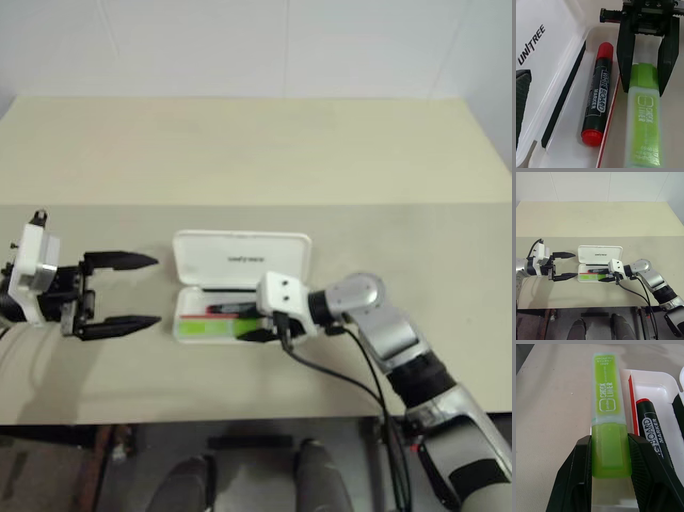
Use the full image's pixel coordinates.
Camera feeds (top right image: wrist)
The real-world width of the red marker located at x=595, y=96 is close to 1.8cm.
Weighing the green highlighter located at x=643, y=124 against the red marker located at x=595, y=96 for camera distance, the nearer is the green highlighter.
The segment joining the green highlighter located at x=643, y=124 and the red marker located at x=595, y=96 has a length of 6.1cm.
